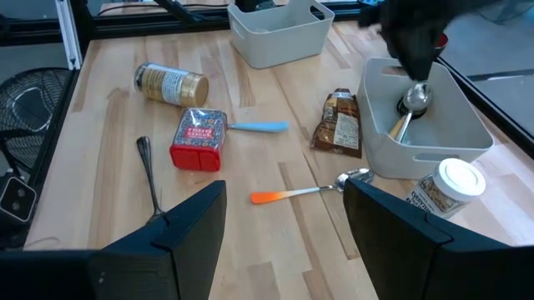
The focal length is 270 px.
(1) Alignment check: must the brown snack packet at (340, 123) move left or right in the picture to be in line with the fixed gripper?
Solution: left
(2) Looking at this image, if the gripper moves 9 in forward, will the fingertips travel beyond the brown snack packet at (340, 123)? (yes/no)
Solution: no
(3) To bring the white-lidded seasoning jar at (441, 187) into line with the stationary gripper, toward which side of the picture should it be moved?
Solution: left
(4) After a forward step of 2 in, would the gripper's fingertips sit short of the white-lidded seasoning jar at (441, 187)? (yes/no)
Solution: yes
